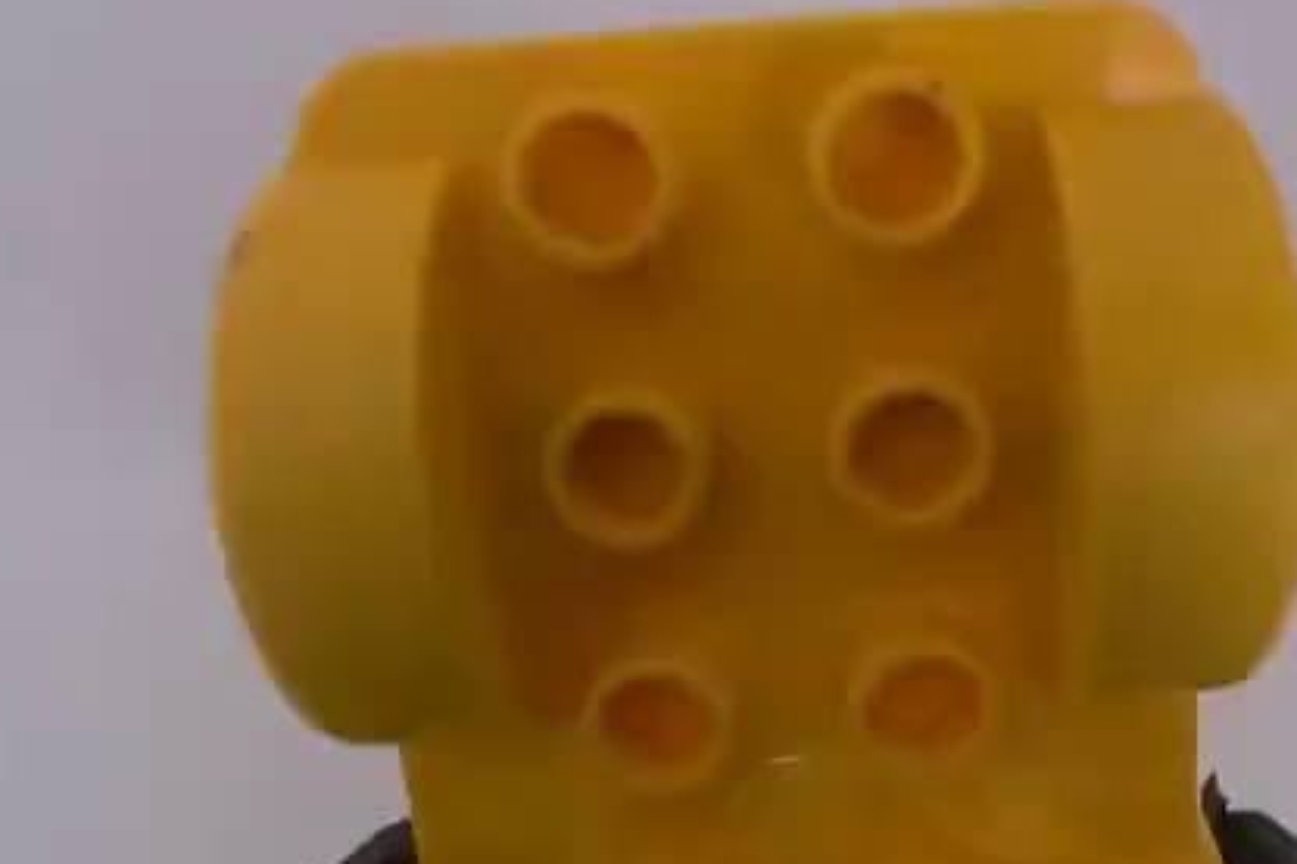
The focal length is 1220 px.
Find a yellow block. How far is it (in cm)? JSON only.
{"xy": [771, 587], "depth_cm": 7.3}
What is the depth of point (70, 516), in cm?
16.9
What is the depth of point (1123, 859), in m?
0.076
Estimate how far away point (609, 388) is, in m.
0.069
